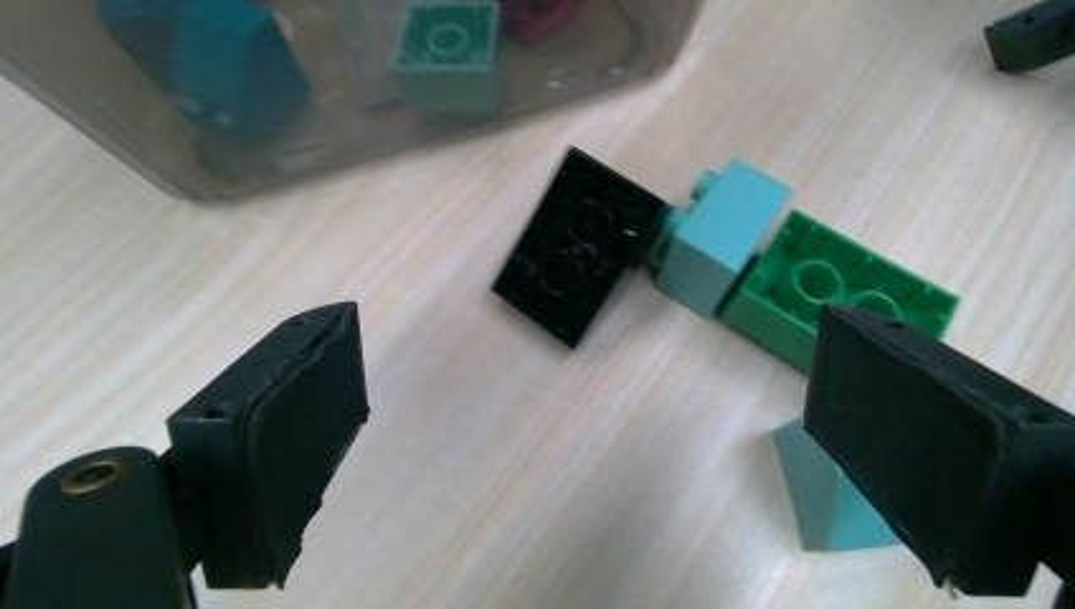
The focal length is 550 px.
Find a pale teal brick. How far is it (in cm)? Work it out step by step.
Position in the image: (723, 234)
Edge pixels: (671, 294), (755, 171)
Span in pixels = sqrt((755 - 671)**2 + (294 - 171)**2) = 149 px
Physical span ~ 4.2 cm
Distance from the camera = focal length * physical span / span in pixels = 550 * 4.2 / 149 = 15.5 cm
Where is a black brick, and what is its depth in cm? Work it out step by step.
Position in the image: (576, 249)
Edge pixels: (535, 321), (622, 178)
Span in pixels = sqrt((622 - 535)**2 + (321 - 178)**2) = 167 px
Physical span ~ 4.7 cm
Distance from the camera = focal length * physical span / span in pixels = 550 * 4.7 / 167 = 15.5 cm
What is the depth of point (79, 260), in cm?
18.2
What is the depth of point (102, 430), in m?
0.159
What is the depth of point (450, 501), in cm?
14.9
